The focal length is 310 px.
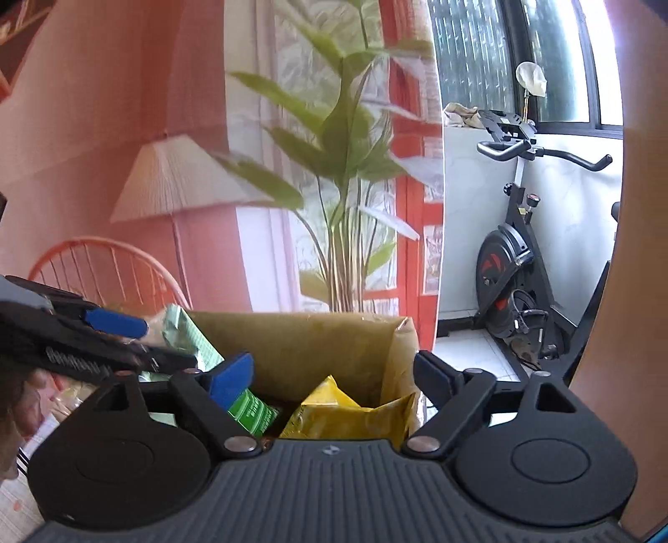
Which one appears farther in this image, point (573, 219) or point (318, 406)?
point (573, 219)

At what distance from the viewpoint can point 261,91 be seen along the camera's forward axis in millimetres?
414

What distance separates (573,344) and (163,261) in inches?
42.72

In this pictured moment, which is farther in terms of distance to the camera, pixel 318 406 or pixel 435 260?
pixel 435 260

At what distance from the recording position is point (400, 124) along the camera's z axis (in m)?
0.48

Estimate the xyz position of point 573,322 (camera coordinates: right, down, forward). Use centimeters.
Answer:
(74.8, 14.2, 74.1)

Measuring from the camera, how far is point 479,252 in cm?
138.7

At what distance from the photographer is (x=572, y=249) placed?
101.5 cm

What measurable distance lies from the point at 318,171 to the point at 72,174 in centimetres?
42.7

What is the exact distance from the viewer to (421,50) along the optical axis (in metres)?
0.44

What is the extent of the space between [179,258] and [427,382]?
47.0 cm

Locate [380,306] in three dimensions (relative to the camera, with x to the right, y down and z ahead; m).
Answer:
(0.095, 0.059, 0.596)

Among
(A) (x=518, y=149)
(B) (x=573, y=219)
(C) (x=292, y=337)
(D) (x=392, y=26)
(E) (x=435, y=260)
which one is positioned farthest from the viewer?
(B) (x=573, y=219)

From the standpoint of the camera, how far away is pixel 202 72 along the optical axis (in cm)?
37.6

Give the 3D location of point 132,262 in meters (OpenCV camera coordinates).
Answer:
(-0.334, -0.023, 0.451)

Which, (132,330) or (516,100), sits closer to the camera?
(132,330)

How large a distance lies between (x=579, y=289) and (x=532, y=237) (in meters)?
0.34

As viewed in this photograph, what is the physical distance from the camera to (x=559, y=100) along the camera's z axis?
1.03 m

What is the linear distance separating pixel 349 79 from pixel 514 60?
151.2 centimetres

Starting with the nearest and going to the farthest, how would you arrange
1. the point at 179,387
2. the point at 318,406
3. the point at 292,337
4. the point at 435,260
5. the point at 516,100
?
the point at 179,387, the point at 318,406, the point at 292,337, the point at 435,260, the point at 516,100

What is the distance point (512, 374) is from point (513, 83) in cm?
151.6

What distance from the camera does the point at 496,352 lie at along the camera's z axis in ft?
4.05

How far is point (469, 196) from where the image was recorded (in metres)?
1.36
